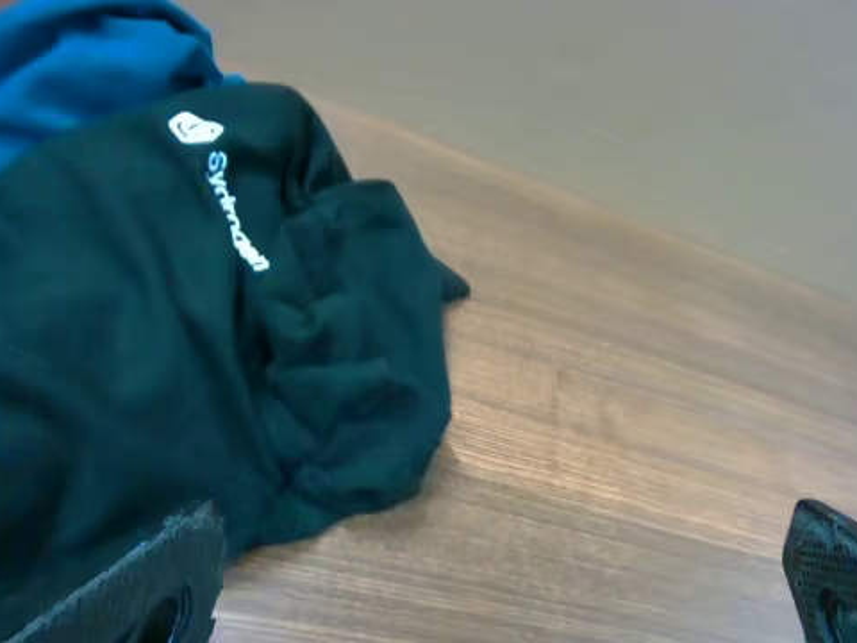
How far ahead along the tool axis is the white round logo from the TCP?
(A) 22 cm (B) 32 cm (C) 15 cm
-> (A) 22 cm
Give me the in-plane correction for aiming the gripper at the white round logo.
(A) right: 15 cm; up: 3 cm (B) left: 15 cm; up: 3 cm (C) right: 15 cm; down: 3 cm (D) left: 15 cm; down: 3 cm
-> (B) left: 15 cm; up: 3 cm
